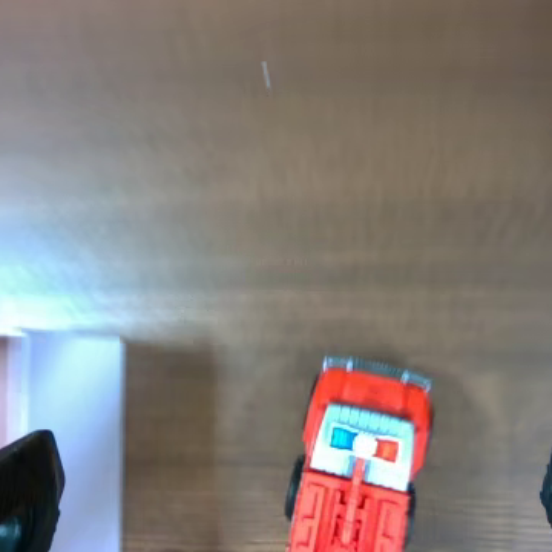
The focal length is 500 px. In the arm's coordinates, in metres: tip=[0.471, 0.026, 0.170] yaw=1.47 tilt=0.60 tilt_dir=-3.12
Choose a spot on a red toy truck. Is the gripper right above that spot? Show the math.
Red toy truck: at (368, 416)
Spot straight below the gripper: (336, 401)
Error right in the image: about 0.014 m
Error up in the image: about -0.006 m
Image right, in the arm's axes = (cos(yaw), sin(yaw)) = (cos(1.47), sin(1.47)) = (0.101, 0.995)
Image up, in the arm's axes = (-sin(yaw), cos(yaw)) = (-0.995, 0.101)
Move = error right * image right + error up * image up = 0.014 * (0.101, 0.995) + (-0.006) * (-0.995, 0.101) = (0.007, 0.013) m
New position = tip + move = (0.471, 0.026) + (0.007, 0.013) = (0.478, 0.039) m
Length of the move = sqrt(0.007^2 + 0.013^2) = 0.015 m
Lined up (within 0.02 m)? 0.015 < 0.02, so yes
